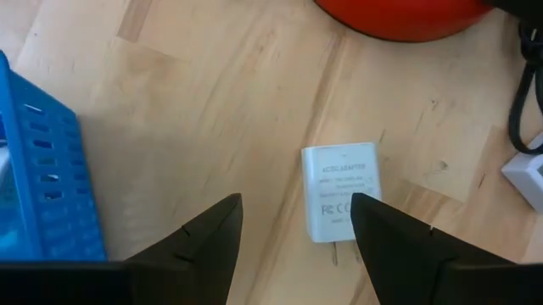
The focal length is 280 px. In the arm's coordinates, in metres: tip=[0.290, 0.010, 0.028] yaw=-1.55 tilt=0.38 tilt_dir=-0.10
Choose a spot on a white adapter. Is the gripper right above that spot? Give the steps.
White adapter: at (340, 165)
Going straight down, the gripper lands at: (289, 191)
Offset right in the picture ~ 0.023 m
Offset up in the picture ~ 0.015 m
Picture right, in the arm's axes = (cos(yaw), sin(yaw)) = (cos(-1.55), sin(-1.55)) = (0.021, -1.000)
Picture up, in the arm's axes = (-sin(yaw), cos(yaw)) = (1.000, 0.021)
Move = offset right * picture right + offset up * picture up = 0.023 * (0.021, -1.000) + 0.015 * (1.000, 0.021) = (0.015, -0.023) m
New position = tip + move = (0.290, 0.010) + (0.015, -0.023) = (0.305, -0.013) m
Distance to move = sqrt(0.015**2 + (-0.023)**2) = 0.027 m
Lined up (within 0.02 m)? 0.027 >= 0.02, so no
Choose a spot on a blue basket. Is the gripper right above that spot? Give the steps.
Blue basket: at (49, 225)
Going straight down, the gripper lands at: (289, 191)
Offset right in the picture ~ -0.097 m
Offset up in the picture ~ -0.009 m
Picture right, in the arm's axes = (cos(yaw), sin(yaw)) = (cos(-1.55), sin(-1.55)) = (0.021, -1.000)
Picture up, in the arm's axes = (-sin(yaw), cos(yaw)) = (1.000, 0.021)
Move = offset right * picture right + offset up * picture up = -0.097 * (0.021, -1.000) + (-0.009) * (1.000, 0.021) = (-0.011, 0.097) m
New position = tip + move = (0.290, 0.010) + (-0.011, 0.097) = (0.279, 0.107) m
Distance to move = sqrt((-0.011)**2 + 0.097**2) = 0.098 m
Lined up (within 0.02 m)? 0.098 >= 0.02, so no
